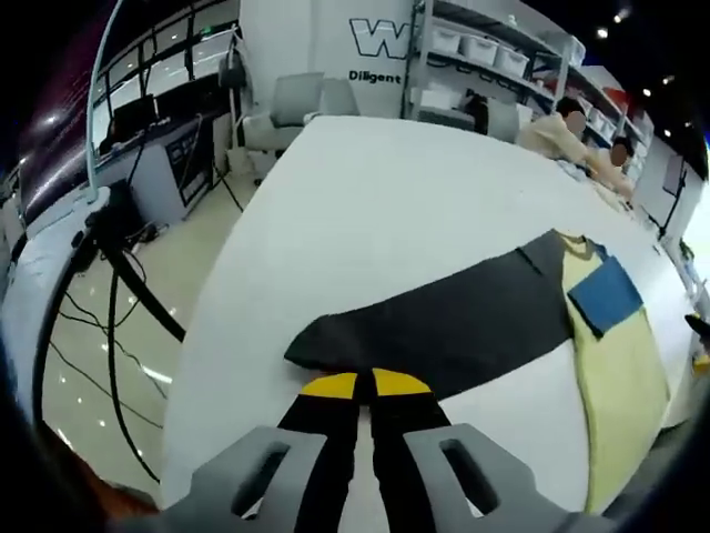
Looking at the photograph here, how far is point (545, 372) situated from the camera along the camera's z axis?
0.525 feet

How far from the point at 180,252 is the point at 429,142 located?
1651 millimetres

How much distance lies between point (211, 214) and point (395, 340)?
1.931 metres

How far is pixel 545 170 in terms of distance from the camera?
2.083 feet

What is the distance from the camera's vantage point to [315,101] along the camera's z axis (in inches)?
58.44

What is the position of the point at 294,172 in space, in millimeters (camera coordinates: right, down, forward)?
(-121, -172, 396)

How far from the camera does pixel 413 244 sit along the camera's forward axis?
274 millimetres

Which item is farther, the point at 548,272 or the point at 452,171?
the point at 452,171

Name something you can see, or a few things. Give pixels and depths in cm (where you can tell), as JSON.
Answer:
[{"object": "black tripod", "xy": [133, 283]}, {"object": "dark grey sleeve", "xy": [444, 322], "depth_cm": 19.6}]

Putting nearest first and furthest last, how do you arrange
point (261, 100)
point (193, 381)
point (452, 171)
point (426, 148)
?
point (193, 381)
point (452, 171)
point (426, 148)
point (261, 100)

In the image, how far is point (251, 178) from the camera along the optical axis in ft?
6.624

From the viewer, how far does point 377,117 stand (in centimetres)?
212.9

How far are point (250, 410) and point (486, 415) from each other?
18.5 cm

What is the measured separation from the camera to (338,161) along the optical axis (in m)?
0.436

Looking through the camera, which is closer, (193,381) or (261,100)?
(193,381)

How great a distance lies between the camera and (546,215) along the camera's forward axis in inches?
14.49

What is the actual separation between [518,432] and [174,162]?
1998 mm

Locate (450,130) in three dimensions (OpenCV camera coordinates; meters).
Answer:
(0.354, -0.533, 0.764)
